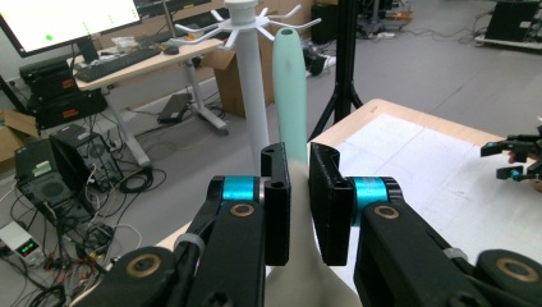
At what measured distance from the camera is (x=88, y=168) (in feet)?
4.955

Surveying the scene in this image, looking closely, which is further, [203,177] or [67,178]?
[203,177]

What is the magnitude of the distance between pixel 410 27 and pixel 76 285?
3953mm

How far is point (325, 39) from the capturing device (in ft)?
10.379

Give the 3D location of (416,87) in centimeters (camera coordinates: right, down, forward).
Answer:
(115.4, -52.6, 220.0)

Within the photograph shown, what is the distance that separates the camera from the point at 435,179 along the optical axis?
621 millimetres

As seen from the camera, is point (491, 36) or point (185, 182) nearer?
point (185, 182)

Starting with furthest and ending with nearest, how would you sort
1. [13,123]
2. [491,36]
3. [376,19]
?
[376,19]
[491,36]
[13,123]

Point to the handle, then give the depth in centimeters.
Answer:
(290,95), 11.9 centimeters

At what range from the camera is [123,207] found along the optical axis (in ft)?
5.073

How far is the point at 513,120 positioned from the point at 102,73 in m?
2.409

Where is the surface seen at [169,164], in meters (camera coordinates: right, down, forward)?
(-0.666, 0.070, 1.812)

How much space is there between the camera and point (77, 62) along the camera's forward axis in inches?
60.36

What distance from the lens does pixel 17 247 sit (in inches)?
47.61

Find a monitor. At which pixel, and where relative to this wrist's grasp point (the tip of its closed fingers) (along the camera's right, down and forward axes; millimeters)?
(64, 19), offset (-1004, -651, 1210)

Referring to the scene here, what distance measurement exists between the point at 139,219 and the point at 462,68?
8.965ft

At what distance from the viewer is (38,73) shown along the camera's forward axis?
7.094 ft

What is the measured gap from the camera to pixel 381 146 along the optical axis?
731mm

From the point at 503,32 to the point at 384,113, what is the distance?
8.499ft
